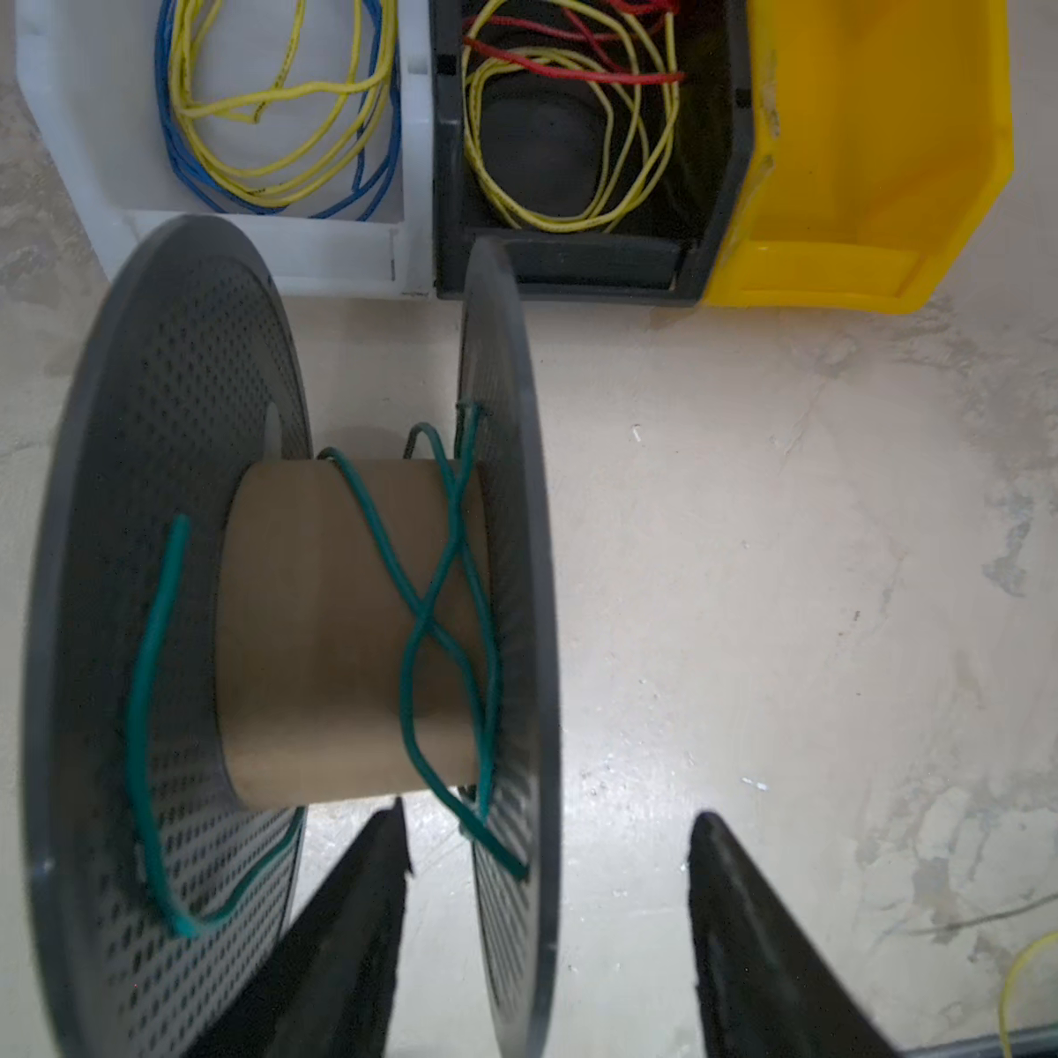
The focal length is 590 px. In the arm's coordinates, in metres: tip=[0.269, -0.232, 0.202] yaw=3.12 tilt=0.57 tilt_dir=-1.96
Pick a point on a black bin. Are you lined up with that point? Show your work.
Black bin: pixel (450, 137)
Spot straight below the gripper: (543, 853)
Gap right in the picture ≈ -0.008 m
Gap up in the picture ≈ 0.180 m
Picture right, in the arm's axes = (cos(yaw), sin(yaw)) = (cos(3.12), sin(3.12)) = (-1.000, 0.022)
Picture up, in the arm's axes = (-sin(yaw), cos(yaw)) = (-0.022, -1.000)
Move = gap right × picture right + gap up × picture up = -0.008 × (-1.000, 0.022) + 0.180 × (-0.022, -1.000) = (0.004, -0.180) m
Goal = tip + move = (0.269, -0.232) + (0.004, -0.180) = (0.273, -0.412) m
Distance to move = √(0.004² + (-0.180)²) = 0.180 m
Lined up (within 0.02 m)? 0.180 ≥ 0.02, so no
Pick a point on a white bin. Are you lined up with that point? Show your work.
White bin: pixel (73, 137)
Spot straight below the gripper: (543, 853)
Gap right in the picture ≈ -0.128 m
Gap up in the picture ≈ 0.170 m
Picture right, in the arm's axes = (cos(yaw), sin(yaw)) = (cos(3.12), sin(3.12)) = (-1.000, 0.022)
Picture up, in the arm's axes = (-sin(yaw), cos(yaw)) = (-0.022, -1.000)
Move = gap right × picture right + gap up × picture up = -0.128 × (-1.000, 0.022) + 0.170 × (-0.022, -1.000) = (0.124, -0.173) m
Goal = tip + move = (0.269, -0.232) + (0.124, -0.173) = (0.393, -0.405) m
Distance to move = √(0.124² + (-0.173)²) = 0.213 m
Lined up (within 0.02 m)? 0.213 ≥ 0.02, so no
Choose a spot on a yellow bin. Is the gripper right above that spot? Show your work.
Yellow bin: pixel (880, 137)
Spot straight below the gripper: (543, 853)
Gap right in the picture ≈ 0.219 m
Gap up in the picture ≈ 0.246 m
Picture right, in the arm's axes = (cos(yaw), sin(yaw)) = (cos(3.12), sin(3.12)) = (-1.000, 0.022)
Picture up, in the arm's axes = (-sin(yaw), cos(yaw)) = (-0.022, -1.000)
Move = gap right × picture right + gap up × picture up = 0.219 × (-1.000, 0.022) + 0.246 × (-0.022, -1.000) = (-0.224, -0.241) m
Goal = tip + move = (0.269, -0.232) + (-0.224, -0.241) = (0.045, -0.473) m
Distance to move = √((-0.224)² + (-0.241)²) = 0.329 m
Lined up (within 0.02 m)? 0.329 ≥ 0.02, so no
